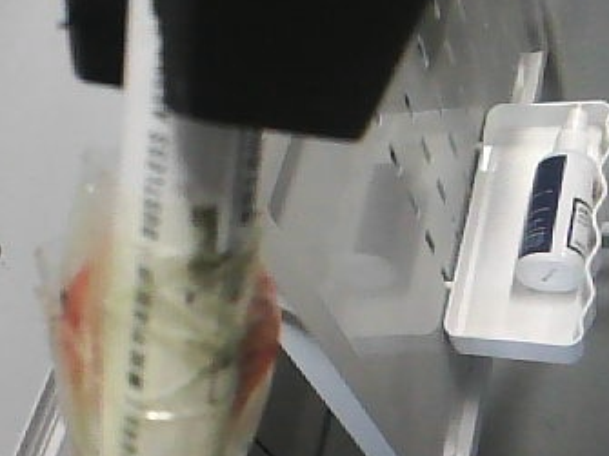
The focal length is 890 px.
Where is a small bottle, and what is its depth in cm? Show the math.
Position in the image: (551, 217)
Endpoints: (532, 193), (590, 205)
Apparent size = √((590 - 532)² + (205 - 193)²) = 59 px
Actual size ≈ 3.7 cm
Distance from the camera = focal length · actual size / apparent size = 890 · 3.7 / 59 = 55.8 cm
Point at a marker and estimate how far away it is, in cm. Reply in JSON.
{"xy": [162, 453], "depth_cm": 10.2}
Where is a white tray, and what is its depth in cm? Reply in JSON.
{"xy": [491, 315], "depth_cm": 57.9}
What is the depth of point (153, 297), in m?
0.095
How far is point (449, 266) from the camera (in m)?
0.591
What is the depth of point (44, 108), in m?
0.361
